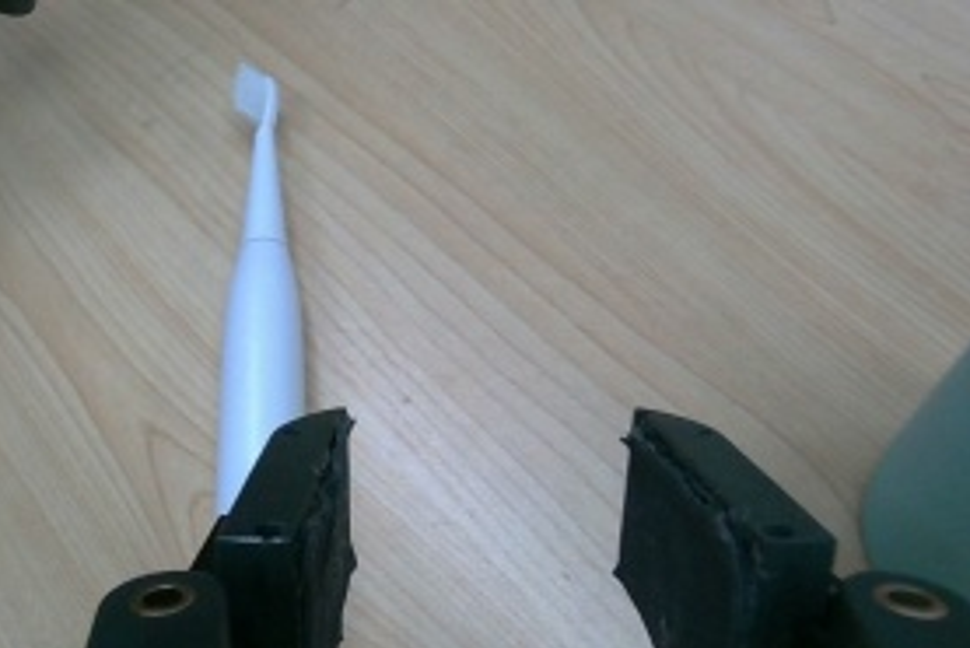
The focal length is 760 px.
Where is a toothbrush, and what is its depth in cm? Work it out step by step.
Position in the image: (264, 316)
Opposite edges: (232, 288), (295, 292)
Size in pixels = √((295 - 232)² + (292 - 288)²) = 63 px
Physical size ≈ 1.9 cm
Depth = focal length × physical size / size in pixels = 760 × 1.9 / 63 = 22.9 cm
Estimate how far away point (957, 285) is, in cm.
22.8
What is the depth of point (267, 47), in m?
0.30
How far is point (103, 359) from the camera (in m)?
0.25
